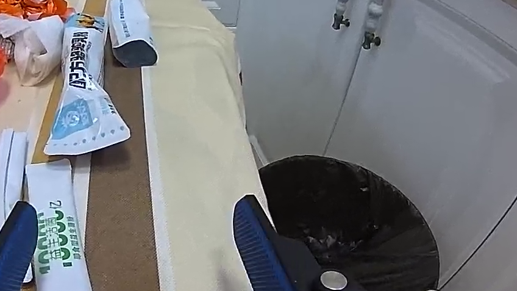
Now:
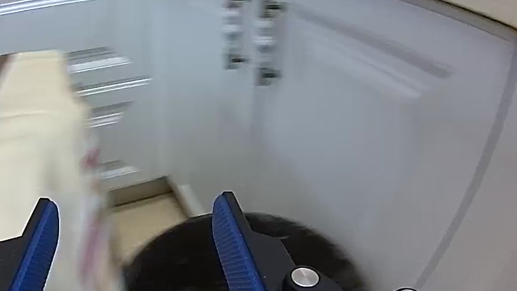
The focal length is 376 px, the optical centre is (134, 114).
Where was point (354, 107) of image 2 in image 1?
[447, 81]
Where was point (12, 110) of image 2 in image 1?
[171, 22]
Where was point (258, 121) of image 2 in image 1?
[350, 81]
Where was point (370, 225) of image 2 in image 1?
[444, 188]
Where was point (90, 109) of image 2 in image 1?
hidden
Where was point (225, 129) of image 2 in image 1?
[312, 84]
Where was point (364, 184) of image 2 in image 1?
[444, 150]
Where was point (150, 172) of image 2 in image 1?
hidden
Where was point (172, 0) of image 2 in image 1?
out of view
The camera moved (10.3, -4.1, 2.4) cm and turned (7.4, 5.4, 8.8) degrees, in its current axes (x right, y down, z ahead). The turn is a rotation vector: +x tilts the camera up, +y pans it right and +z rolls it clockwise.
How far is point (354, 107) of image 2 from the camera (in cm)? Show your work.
In image 1: (447, 81)
Lens distortion: too large to triangulate
Depth ~ 34.2 cm
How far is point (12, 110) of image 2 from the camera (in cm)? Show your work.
In image 1: (171, 22)
Lens distortion: small
Without the rotation = (171, 22) rotated by (-7.4, -5.4, -8.8) degrees = (125, 70)
Disparity in x = 125 - 12 = 113 px
Pixels from centre = 125 - 134 = -9 px
Depth = (focal length * move right - pixels from centre * move ahead) / disparity = (376 * 10.3 - (-9) * 2.4) / 113 = (3872.8 - (-21.6)) / 113 = 3894.4 / 113 = 34.5 cm
